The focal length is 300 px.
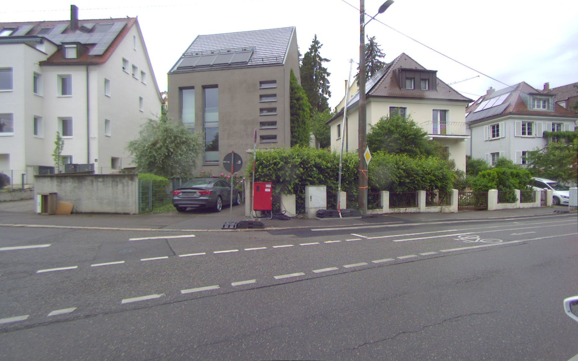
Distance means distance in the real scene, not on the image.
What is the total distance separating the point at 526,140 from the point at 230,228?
35873 millimetres

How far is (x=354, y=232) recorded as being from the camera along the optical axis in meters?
8.41

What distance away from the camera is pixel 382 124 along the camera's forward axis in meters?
19.4

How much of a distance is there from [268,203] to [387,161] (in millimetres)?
6129

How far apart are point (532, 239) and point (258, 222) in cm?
768

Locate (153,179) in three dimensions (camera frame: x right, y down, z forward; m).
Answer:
(-5.99, -0.14, 12.87)

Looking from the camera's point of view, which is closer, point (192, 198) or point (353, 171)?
point (192, 198)

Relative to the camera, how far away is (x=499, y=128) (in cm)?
3193

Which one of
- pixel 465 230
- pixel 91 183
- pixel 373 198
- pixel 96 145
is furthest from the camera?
pixel 96 145

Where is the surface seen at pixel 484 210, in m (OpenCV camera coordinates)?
(10.24, 1.41, 15.66)

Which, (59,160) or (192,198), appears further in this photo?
(59,160)

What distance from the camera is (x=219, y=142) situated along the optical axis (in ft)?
62.3

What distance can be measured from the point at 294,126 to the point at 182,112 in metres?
7.57

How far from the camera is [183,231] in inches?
313

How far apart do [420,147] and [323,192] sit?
981cm

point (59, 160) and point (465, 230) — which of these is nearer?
point (465, 230)

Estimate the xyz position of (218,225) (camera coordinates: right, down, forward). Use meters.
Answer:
(-2.14, 1.22, 8.74)

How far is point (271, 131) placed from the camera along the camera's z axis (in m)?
18.4

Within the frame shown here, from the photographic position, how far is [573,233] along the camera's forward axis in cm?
896

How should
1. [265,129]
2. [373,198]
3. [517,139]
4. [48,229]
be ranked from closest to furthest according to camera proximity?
[48,229], [373,198], [265,129], [517,139]

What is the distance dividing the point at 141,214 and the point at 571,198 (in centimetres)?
2395

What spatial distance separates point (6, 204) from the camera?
12694 millimetres

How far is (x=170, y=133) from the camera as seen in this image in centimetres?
1481
